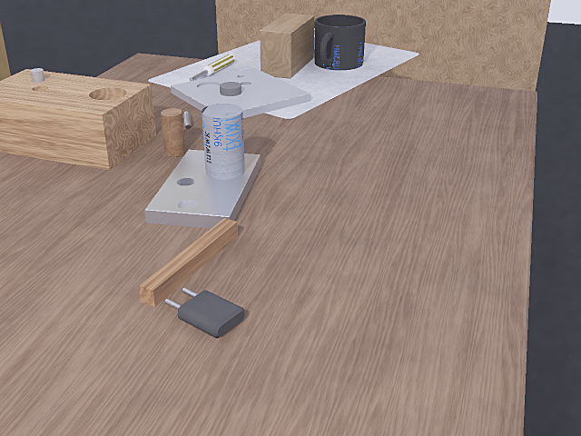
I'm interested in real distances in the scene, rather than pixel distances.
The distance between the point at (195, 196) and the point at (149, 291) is 16.1 centimeters.
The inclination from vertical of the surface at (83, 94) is 90°.
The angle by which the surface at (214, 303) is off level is 0°.
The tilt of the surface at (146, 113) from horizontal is 90°.
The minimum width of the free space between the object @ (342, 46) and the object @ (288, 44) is 0.6 centimeters.
